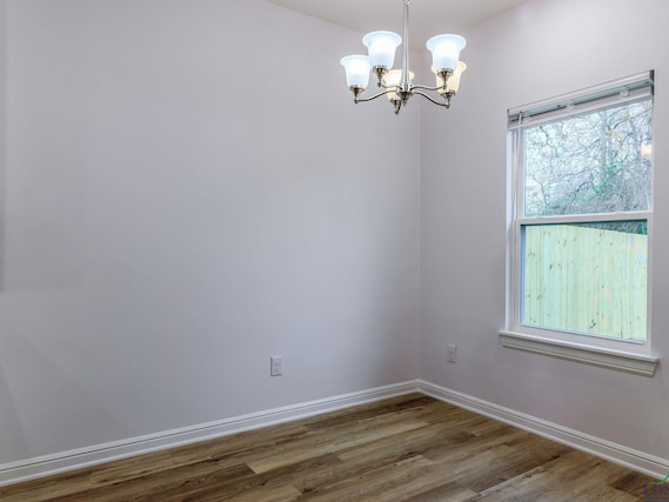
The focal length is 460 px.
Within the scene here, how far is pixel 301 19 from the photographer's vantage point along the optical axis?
3115mm

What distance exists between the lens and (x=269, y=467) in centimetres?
242

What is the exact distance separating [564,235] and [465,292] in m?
0.80

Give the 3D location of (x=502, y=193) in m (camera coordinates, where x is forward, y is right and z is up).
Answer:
(3.05, 1.12, 0.38)

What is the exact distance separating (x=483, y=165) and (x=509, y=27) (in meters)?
0.90

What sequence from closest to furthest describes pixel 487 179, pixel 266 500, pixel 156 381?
pixel 266 500 < pixel 156 381 < pixel 487 179

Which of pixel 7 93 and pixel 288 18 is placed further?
pixel 288 18

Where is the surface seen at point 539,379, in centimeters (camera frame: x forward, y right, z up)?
(283, 126, -79)

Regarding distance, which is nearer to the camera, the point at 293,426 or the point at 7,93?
the point at 7,93

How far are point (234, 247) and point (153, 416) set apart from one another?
106 cm

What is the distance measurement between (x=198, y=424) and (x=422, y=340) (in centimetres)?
179

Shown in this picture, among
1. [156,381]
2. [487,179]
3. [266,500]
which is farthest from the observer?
[487,179]

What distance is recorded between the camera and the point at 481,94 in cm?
320

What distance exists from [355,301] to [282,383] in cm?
77

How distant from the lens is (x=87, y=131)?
245 centimetres

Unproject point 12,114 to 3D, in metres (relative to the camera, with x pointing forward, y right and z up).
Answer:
(2.27, -1.54, 0.65)

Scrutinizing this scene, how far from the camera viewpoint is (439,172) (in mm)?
3525

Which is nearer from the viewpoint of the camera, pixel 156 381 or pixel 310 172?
pixel 156 381

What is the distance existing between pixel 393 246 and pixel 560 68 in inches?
63.4

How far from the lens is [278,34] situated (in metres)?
3.03

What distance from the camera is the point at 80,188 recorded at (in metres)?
2.43

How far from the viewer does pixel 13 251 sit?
228 centimetres

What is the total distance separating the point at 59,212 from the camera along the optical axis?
93.9 inches
